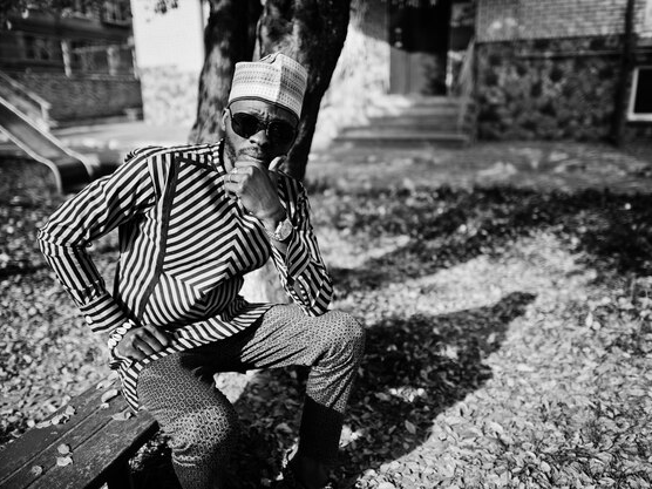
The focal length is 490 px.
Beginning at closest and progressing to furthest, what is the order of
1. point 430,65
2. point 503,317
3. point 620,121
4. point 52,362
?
1. point 52,362
2. point 503,317
3. point 620,121
4. point 430,65

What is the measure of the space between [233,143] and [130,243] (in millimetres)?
606

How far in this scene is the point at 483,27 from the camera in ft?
38.0

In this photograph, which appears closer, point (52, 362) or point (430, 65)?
point (52, 362)

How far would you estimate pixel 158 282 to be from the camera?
207 cm

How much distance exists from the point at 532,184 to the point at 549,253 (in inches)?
120

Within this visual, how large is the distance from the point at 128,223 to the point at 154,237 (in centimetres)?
13

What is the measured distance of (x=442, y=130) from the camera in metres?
12.3

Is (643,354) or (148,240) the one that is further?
(643,354)

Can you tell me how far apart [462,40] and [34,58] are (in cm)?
1977

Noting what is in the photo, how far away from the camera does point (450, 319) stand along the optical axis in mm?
4207

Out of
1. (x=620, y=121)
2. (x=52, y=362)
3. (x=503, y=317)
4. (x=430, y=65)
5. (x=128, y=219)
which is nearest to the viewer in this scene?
(x=128, y=219)

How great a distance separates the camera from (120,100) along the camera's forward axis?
23766mm

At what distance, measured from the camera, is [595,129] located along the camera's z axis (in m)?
11.6

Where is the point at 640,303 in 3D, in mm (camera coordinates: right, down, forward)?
(2673, 498, 4187)

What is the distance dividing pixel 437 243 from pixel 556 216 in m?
1.91

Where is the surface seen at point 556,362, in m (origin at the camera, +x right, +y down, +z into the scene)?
(1.67, 0.86, 3.57)

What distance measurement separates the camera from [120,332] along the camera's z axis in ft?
6.70

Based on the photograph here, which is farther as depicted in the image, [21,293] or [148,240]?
[21,293]

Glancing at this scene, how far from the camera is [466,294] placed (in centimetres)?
464

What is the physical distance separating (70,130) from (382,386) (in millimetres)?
18324

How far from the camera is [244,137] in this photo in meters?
2.08

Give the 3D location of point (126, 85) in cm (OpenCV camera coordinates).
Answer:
(-976, -779, 2409)
